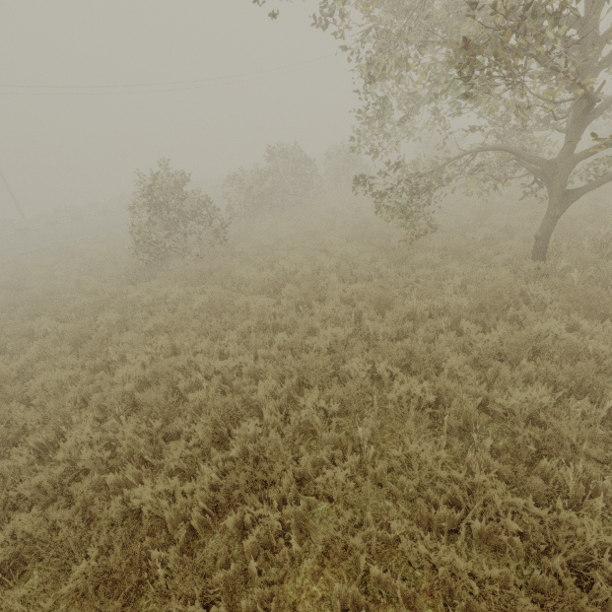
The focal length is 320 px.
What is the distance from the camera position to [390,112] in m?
8.04

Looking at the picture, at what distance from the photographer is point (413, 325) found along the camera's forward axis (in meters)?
6.54

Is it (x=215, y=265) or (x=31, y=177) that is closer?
(x=215, y=265)

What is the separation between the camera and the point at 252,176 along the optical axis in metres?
17.2

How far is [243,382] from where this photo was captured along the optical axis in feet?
18.6

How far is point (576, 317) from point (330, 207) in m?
13.0

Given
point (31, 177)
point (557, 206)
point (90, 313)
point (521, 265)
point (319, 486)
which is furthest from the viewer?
point (31, 177)

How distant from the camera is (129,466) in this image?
13.8ft

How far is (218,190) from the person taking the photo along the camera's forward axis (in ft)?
111

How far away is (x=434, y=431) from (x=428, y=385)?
1.98 feet

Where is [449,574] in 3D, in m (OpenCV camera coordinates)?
(1.23, 2.28, 2.71)

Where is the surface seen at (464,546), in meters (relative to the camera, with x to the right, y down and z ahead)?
(1.46, 2.21, 2.93)

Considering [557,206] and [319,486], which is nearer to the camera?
[319,486]

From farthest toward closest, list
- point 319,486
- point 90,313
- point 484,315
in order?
1. point 90,313
2. point 484,315
3. point 319,486

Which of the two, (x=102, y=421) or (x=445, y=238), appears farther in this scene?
(x=445, y=238)

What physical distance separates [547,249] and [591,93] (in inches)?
145

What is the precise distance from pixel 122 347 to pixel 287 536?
18.2 ft

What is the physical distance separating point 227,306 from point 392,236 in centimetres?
591

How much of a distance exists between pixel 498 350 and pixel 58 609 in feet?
20.5

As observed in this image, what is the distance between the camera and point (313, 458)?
13.3 feet

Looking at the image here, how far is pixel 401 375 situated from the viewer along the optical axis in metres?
5.07

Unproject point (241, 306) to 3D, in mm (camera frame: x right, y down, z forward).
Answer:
(-1568, -8, 7699)

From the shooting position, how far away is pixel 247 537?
3.53 m
